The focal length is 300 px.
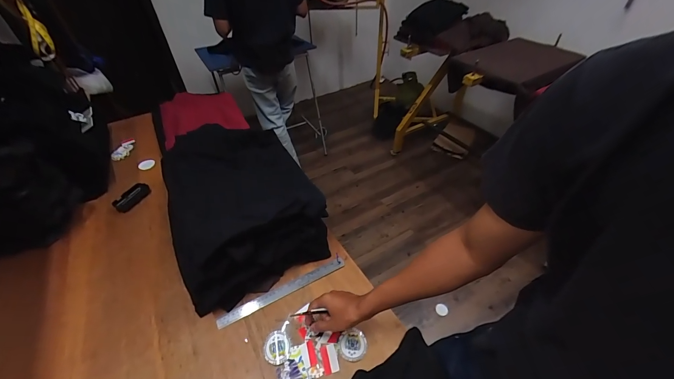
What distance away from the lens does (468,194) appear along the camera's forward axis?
2.054 metres

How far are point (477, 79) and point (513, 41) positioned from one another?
25.85 inches

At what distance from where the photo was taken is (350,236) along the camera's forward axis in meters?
1.814

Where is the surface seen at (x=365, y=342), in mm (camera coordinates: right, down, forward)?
(61, 328, 635)

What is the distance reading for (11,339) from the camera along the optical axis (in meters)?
0.652

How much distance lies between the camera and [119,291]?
735 mm

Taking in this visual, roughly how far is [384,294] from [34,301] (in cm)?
86.1

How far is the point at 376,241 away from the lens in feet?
5.885

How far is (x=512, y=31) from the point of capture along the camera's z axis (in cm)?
195.4

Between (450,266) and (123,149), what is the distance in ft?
4.094

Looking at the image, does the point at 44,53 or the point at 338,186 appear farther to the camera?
the point at 338,186

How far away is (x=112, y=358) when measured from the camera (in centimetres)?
61.4

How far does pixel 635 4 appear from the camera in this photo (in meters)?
1.602

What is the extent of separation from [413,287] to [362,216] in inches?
55.61

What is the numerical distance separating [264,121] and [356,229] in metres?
0.897

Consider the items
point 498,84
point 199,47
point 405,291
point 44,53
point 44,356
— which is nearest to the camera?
point 405,291

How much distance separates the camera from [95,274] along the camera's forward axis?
30.63 inches

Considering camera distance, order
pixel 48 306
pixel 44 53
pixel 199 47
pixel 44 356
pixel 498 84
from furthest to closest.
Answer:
1. pixel 199 47
2. pixel 498 84
3. pixel 44 53
4. pixel 48 306
5. pixel 44 356

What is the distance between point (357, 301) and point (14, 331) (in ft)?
2.579

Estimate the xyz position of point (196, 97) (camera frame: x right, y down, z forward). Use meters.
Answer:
(-0.656, -0.427, 1.376)

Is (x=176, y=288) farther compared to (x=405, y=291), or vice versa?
(x=176, y=288)

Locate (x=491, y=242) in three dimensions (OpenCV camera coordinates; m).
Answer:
(0.206, 0.071, 0.393)

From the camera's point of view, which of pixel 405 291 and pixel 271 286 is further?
pixel 271 286
